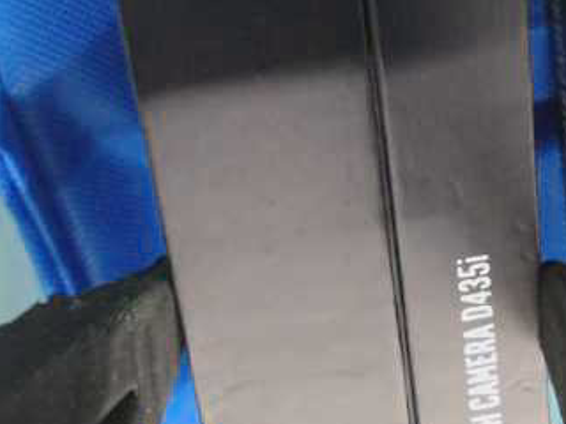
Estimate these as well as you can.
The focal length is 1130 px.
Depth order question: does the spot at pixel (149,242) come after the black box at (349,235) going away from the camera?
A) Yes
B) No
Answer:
A
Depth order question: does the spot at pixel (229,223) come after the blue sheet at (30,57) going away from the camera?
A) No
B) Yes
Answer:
A
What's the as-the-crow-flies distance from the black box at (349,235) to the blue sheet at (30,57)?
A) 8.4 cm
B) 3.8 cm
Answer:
A
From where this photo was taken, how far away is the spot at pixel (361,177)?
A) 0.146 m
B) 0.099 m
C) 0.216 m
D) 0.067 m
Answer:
A
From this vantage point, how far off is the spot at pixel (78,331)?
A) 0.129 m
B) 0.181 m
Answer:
A
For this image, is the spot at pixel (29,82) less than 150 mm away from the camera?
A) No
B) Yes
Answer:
A
